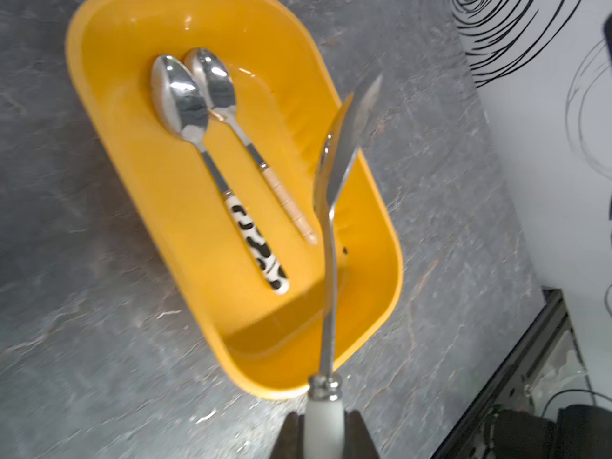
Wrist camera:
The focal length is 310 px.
In this image, the depth of the surface at x=163, y=448 is roughly 8 inches.
The surface at x=525, y=194 and the surface at x=163, y=448 sit about 25 inches from each other.
Relative to the camera, the surface at x=209, y=57 sits at a depth of 10 inches.
Relative to the camera, the surface at x=410, y=202 sits at a depth of 15 inches.
The camera's distance to the surface at x=525, y=194 comes out to 21 inches.
From where the picture was taken, the surface at x=218, y=158 is about 10 inches away.
The actual distance between the surface at x=410, y=202 and the surface at x=265, y=436 is close to 11 inches.
The depth of the surface at x=265, y=436 is 9 inches.
